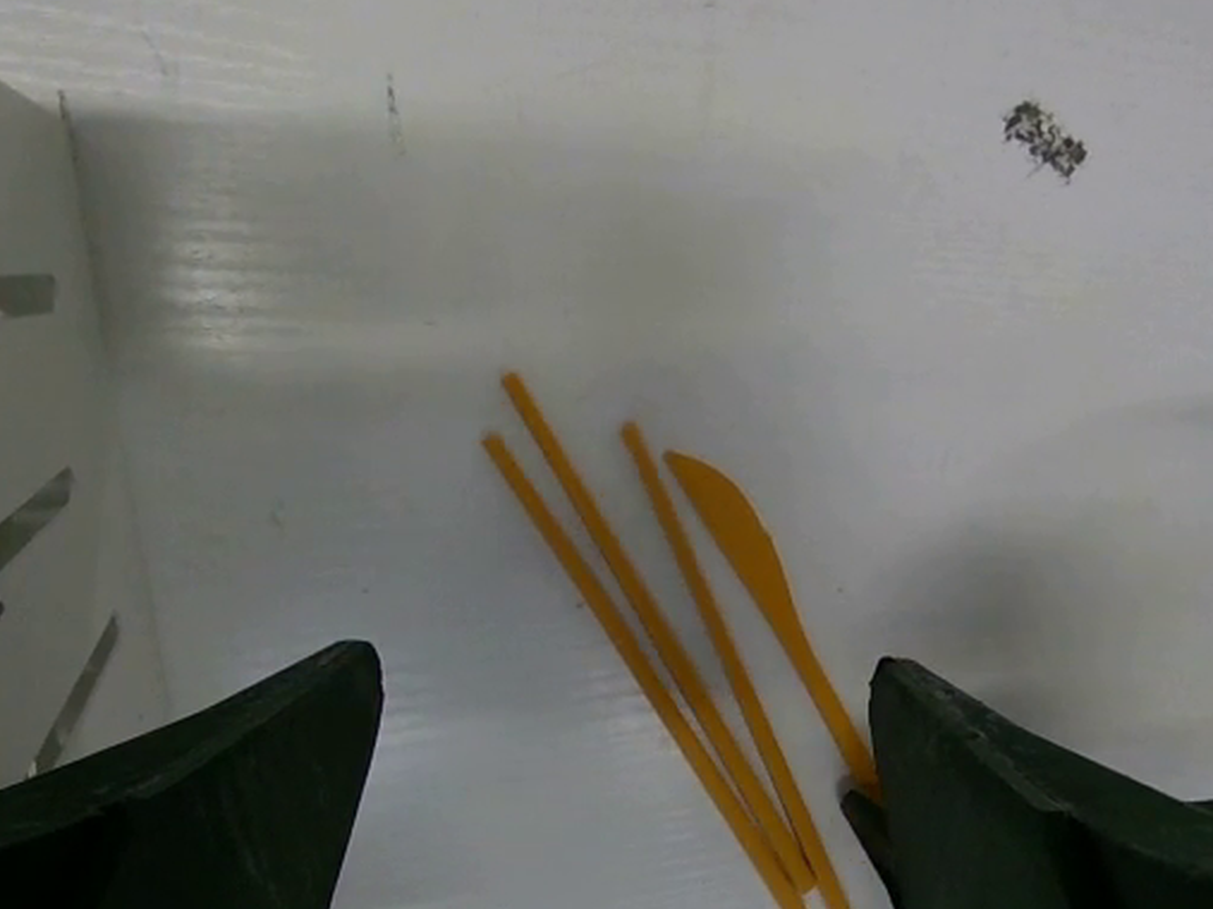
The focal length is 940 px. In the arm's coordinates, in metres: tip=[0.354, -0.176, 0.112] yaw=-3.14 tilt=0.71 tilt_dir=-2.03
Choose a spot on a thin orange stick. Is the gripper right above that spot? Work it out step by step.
Thin orange stick: at (580, 572)
Spot straight below the gripper: (498, 534)
Gap right in the image ≈ 0.021 m
Gap up in the image ≈ -0.011 m
Image right, in the arm's axes = (cos(yaw), sin(yaw)) = (cos(-3.14), sin(-3.14)) = (-1.000, -0.002)
Image up, in the arm's axes = (-sin(yaw), cos(yaw)) = (0.002, -1.000)
Move = gap right × image right + gap up × image up = 0.021 × (-1.000, -0.002) + (-0.011) × (0.002, -1.000) = (-0.021, 0.011) m
New position = tip + move = (0.354, -0.176) + (-0.021, 0.011) = (0.333, -0.165) m
Length of the move = √((-0.021)² + 0.011²) = 0.024 m
Lined up (within 0.02 m)? 0.024 ≥ 0.02, so no
